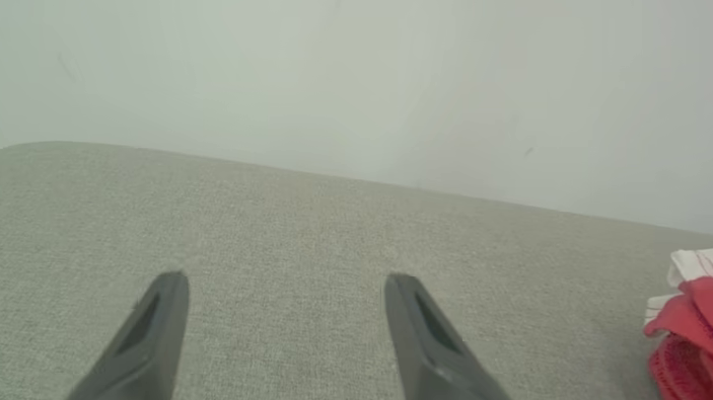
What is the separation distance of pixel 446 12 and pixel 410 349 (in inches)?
22.31

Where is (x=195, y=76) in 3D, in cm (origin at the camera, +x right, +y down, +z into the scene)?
(-19.7, -15.2, 60.4)

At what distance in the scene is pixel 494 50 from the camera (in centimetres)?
61.9

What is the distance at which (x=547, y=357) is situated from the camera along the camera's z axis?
0.892 feet

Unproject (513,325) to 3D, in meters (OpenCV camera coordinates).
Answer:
(0.089, 0.072, 0.291)

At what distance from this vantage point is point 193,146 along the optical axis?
0.64m

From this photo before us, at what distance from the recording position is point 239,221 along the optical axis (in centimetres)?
34.2

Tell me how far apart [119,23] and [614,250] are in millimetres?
562

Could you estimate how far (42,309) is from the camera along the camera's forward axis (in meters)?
0.23

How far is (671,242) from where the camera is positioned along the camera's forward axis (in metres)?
0.46

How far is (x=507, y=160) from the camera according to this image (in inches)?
26.52

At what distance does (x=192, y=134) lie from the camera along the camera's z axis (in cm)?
63.0

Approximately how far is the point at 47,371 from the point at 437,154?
0.54 m

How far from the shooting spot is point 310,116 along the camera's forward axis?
633mm

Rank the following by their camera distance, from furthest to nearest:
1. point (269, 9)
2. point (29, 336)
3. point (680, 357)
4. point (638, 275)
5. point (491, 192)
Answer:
point (491, 192) → point (269, 9) → point (638, 275) → point (680, 357) → point (29, 336)

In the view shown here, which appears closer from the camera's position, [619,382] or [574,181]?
[619,382]

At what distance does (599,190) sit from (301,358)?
0.58m

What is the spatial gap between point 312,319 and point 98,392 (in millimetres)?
197

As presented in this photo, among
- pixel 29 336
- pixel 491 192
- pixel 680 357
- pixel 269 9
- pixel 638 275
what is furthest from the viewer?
pixel 491 192

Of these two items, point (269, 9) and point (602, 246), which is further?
point (269, 9)

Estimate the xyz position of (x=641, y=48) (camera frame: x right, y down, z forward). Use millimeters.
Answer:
(313, -166, 630)

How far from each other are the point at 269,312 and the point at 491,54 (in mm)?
467

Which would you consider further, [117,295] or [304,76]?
[304,76]
